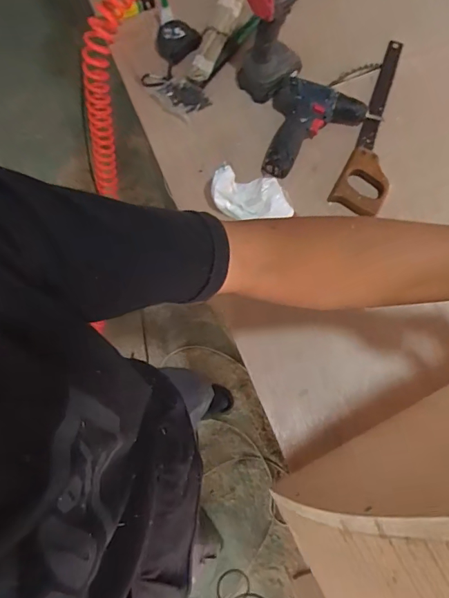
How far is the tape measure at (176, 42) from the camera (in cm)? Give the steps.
Endpoints: (160, 56), (195, 29)
Real size ≈ 8.7 cm
Size in the image = √((195 − 160)² + (56 − 29)²) = 44 px
Focal length ≈ 440 px
Distance from the camera = focal length × real size ÷ size in the image = 440 × 8.7 ÷ 44 = 87.0 cm
